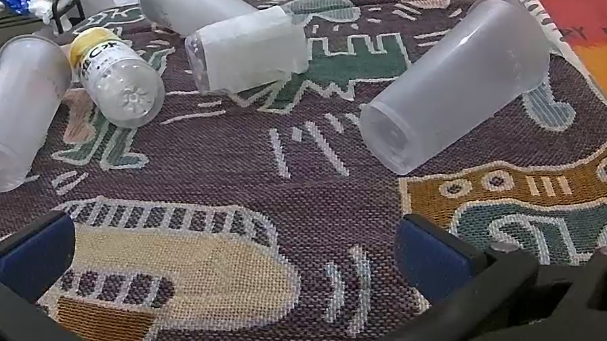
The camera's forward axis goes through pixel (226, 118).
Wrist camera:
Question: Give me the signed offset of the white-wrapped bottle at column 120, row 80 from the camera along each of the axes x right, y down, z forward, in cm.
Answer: (-9.7, -1.6, 44.2)

